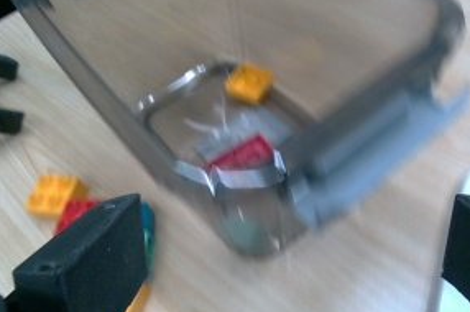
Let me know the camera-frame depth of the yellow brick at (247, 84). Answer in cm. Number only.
31.2

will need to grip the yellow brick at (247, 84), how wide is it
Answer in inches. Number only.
1.4

